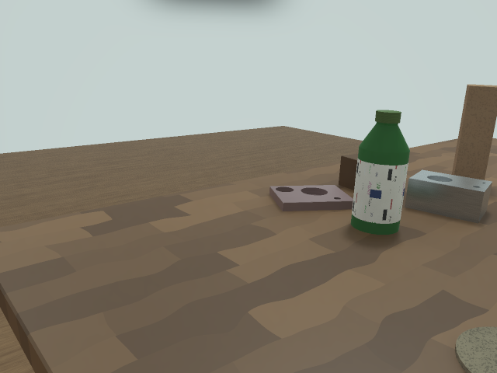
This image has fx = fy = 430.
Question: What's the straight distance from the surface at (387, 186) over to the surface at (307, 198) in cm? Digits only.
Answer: 14

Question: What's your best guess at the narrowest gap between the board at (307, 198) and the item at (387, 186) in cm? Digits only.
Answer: 4

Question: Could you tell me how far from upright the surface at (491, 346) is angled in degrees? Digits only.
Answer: 90

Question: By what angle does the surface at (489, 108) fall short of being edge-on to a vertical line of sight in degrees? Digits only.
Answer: 0

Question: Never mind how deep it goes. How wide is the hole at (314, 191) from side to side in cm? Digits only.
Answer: 4

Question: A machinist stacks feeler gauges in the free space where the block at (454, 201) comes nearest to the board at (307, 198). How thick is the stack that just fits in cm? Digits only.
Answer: 8

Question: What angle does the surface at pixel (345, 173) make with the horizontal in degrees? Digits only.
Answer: 90

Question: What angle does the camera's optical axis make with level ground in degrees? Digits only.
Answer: 16

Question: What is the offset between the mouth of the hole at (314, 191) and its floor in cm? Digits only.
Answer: 1

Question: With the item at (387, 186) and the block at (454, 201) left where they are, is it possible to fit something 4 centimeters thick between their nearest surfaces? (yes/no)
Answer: Yes.

